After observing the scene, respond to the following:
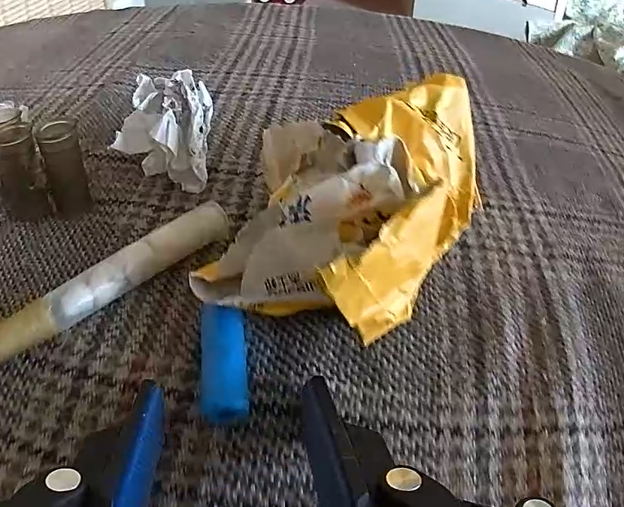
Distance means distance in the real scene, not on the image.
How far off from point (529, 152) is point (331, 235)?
17.4cm

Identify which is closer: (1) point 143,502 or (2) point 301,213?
(1) point 143,502

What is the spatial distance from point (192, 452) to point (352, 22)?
359 millimetres

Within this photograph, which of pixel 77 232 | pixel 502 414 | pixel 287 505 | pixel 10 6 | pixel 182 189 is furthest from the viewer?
pixel 10 6

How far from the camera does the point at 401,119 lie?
0.131m

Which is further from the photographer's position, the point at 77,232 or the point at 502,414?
the point at 77,232

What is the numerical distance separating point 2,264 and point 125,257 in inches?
2.26

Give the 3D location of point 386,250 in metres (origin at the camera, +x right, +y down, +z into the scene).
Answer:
(0.017, -0.001, 0.107)

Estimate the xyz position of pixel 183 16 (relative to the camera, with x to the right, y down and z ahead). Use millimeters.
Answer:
(-103, -209, 357)

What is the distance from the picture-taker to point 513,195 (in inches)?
7.94

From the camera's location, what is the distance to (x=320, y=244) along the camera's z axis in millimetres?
118

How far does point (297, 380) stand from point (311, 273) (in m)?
0.032

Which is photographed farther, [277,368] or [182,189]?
[182,189]

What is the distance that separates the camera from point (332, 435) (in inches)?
3.57

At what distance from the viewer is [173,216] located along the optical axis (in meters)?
0.174

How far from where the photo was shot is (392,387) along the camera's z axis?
0.130 meters

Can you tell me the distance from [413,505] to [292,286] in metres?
0.068

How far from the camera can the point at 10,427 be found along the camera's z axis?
4.17 inches

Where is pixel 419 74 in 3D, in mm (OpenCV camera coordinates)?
(75, -119, 290)

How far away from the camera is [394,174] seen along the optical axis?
0.378ft

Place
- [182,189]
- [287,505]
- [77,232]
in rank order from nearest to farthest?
[287,505], [77,232], [182,189]

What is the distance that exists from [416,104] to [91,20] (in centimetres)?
37.1

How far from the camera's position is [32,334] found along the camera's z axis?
0.121 m
